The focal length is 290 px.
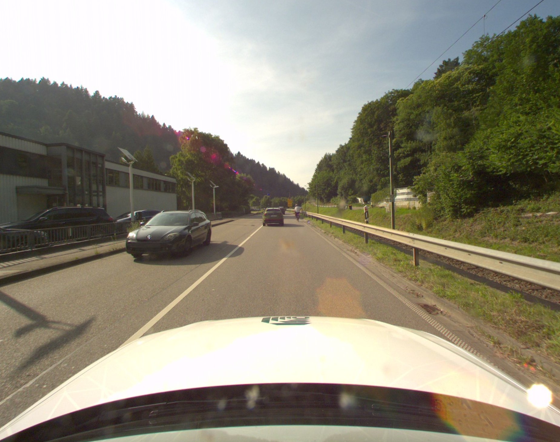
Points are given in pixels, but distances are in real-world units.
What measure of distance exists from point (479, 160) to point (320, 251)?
13.8 m

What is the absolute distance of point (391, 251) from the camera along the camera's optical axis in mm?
8614

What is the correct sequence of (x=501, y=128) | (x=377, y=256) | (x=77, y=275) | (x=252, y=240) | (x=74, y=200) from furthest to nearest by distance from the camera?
(x=74, y=200) → (x=501, y=128) → (x=252, y=240) → (x=377, y=256) → (x=77, y=275)

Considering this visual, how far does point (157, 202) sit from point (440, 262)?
36.7m

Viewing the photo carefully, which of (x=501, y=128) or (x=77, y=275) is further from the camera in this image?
(x=501, y=128)

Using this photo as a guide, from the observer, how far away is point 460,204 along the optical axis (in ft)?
63.8

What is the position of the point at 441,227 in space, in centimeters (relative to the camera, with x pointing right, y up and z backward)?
(1128, -39, -2053)

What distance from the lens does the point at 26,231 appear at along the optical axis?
29.7 ft

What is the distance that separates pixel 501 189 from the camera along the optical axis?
60.9 ft

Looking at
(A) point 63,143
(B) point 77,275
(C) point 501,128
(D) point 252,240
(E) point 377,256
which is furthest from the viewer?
(A) point 63,143

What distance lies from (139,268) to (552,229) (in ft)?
52.4

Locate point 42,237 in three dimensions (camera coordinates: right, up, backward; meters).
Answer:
(-7.82, -0.53, -9.72)

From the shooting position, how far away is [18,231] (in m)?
8.83

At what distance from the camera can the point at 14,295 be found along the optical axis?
540 centimetres

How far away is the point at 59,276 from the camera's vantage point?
6821 millimetres

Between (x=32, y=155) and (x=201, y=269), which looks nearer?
(x=201, y=269)

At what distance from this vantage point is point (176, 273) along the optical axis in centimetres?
696

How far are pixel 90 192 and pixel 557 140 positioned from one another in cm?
2939

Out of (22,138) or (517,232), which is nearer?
(517,232)

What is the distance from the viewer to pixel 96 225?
12486mm

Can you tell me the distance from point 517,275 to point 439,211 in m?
20.3

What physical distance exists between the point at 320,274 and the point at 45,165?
22242 millimetres

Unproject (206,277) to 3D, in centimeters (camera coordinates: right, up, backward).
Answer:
(-159, -121, -646)
